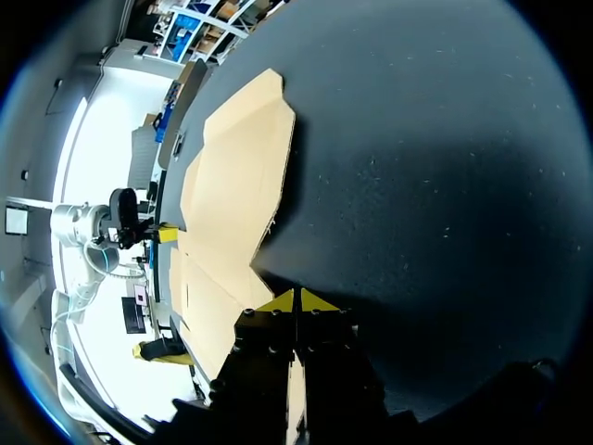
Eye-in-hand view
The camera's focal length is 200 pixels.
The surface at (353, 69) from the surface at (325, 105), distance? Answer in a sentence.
The real-world distance between the surface at (353, 69) and the surface at (325, 105) is approximately 3.2 cm.
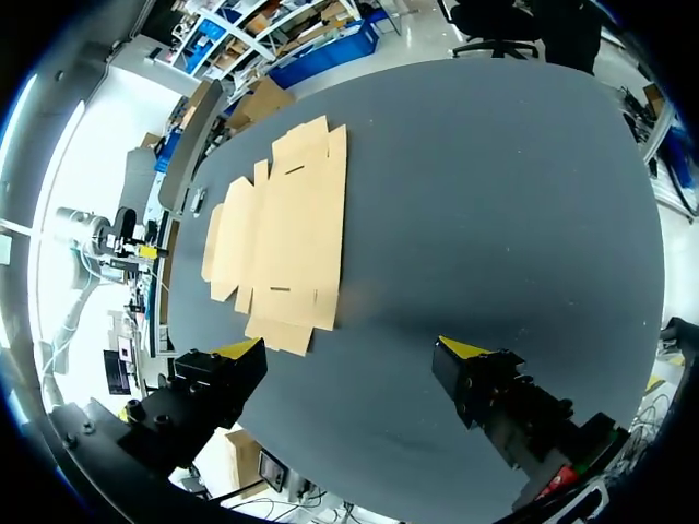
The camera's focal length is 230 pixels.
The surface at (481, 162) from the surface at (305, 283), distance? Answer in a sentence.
The real-world distance between the surface at (481, 162) and the surface at (305, 283) is approximately 25.9 cm.
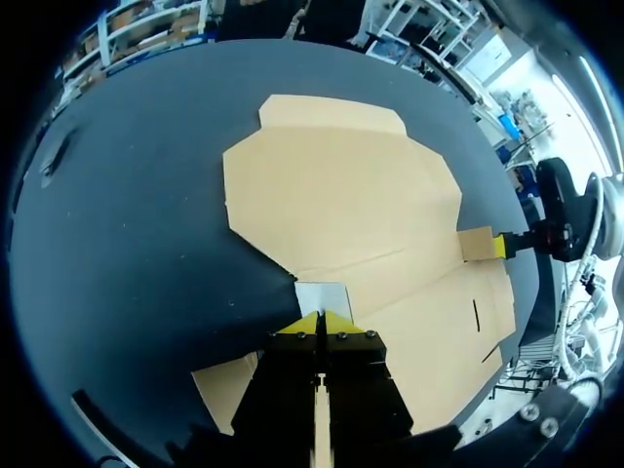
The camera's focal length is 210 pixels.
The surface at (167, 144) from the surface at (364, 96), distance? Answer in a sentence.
The real-world distance between the surface at (167, 144) and the surface at (364, 96) is approximately 25.8 cm.
